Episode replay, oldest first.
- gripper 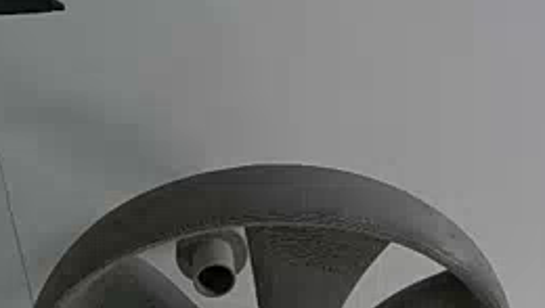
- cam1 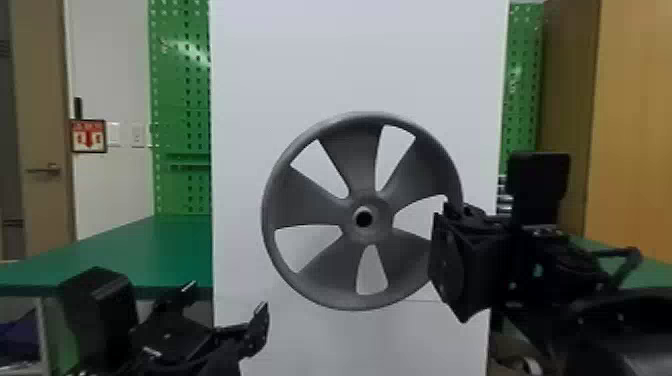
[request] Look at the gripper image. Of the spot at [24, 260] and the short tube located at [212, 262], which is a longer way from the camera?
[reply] the spot at [24, 260]
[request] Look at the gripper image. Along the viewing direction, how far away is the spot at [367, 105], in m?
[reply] 0.477 m
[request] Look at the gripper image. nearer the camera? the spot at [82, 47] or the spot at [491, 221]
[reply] the spot at [82, 47]
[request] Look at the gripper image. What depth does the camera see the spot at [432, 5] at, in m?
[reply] 0.452 m
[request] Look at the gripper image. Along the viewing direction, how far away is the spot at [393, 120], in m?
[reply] 0.488 m
